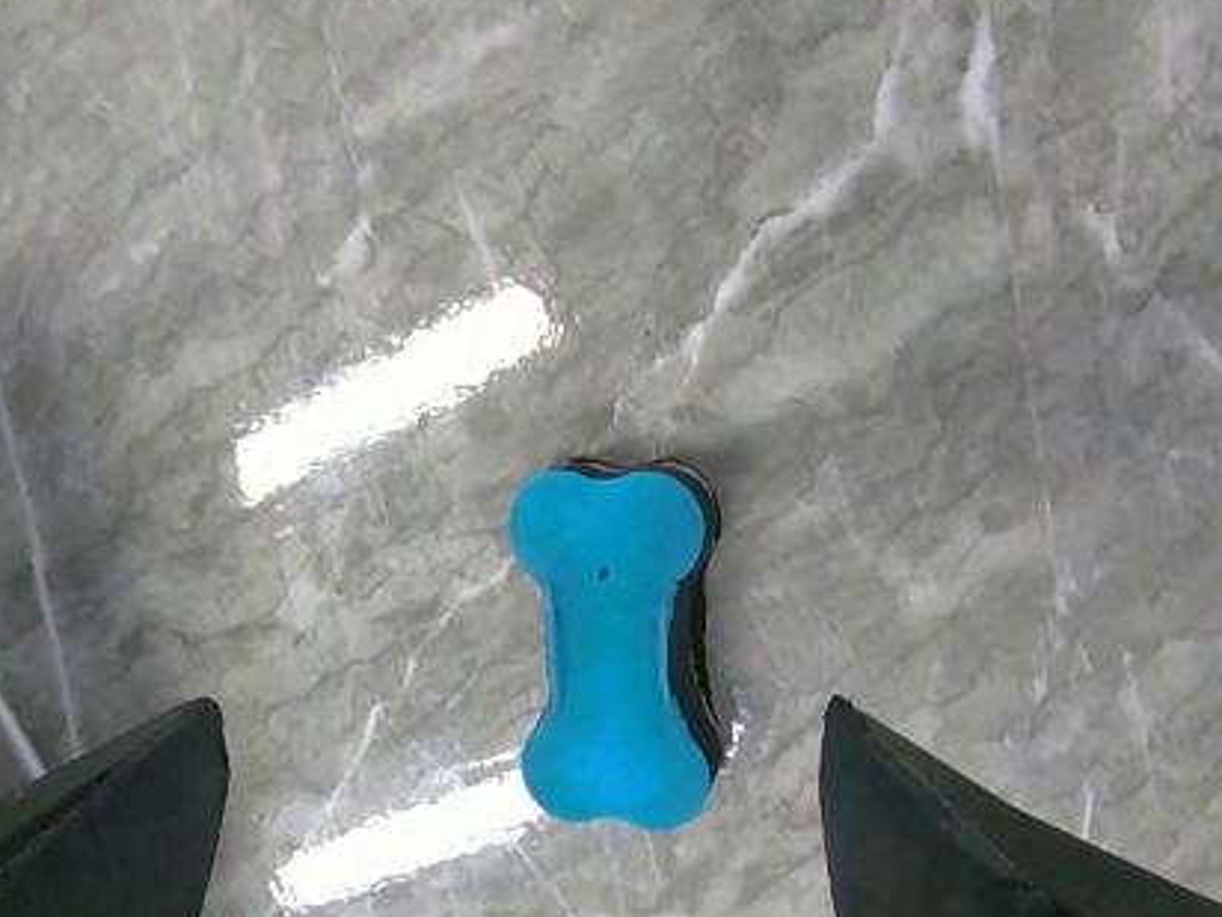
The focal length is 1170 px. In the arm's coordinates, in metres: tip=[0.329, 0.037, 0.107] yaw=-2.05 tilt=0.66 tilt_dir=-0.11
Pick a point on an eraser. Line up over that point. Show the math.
Eraser: pixel (615, 648)
Where the gripper would land: (643, 583)
Error right in the picture ≈ -0.006 m
Error up in the picture ≈ -0.013 m
Picture right, in the arm's axes = (cos(yaw), sin(yaw)) = (cos(-2.05), sin(-2.05)) = (-0.461, -0.887)
Picture up, in the arm's axes = (-sin(yaw), cos(yaw)) = (0.887, -0.461)
Move = error right × picture right + error up × picture up = -0.006 × (-0.461, -0.887) + (-0.013) × (0.887, -0.461) = (-0.009, 0.011) m
New position = tip + move = (0.329, 0.037) + (-0.009, 0.011) = (0.320, 0.048) m
Distance to move = √((-0.009)² + 0.011²) = 0.014 m
Lined up before moving (within 0.02 m)? 0.014 < 0.02, so yes
